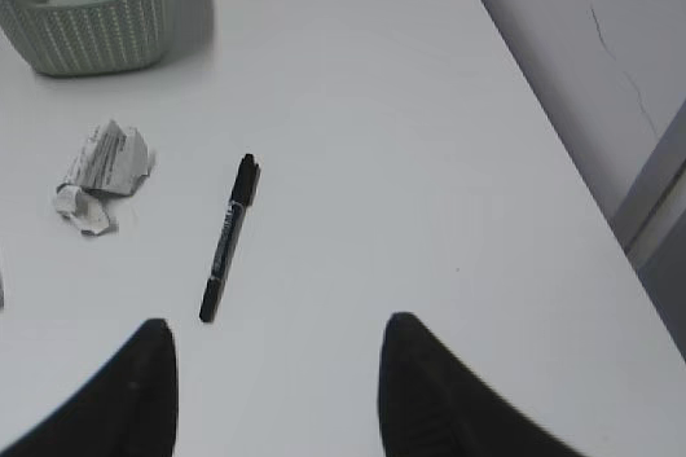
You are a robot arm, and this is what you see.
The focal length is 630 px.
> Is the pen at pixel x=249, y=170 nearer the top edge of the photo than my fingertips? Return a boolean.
True.
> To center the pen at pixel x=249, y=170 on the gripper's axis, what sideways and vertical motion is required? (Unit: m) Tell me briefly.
It's 0.02 meters left and 0.07 meters down.
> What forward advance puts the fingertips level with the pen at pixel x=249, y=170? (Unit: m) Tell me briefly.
It's 0.33 meters.
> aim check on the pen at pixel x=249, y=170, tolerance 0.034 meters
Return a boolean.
false
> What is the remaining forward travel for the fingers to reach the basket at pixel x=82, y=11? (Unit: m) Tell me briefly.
About 0.40 meters along the axis.
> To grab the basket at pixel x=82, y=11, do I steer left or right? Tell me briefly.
Should be left.
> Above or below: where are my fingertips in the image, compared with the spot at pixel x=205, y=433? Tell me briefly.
In the image, the fingertips are above the spot at pixel x=205, y=433.
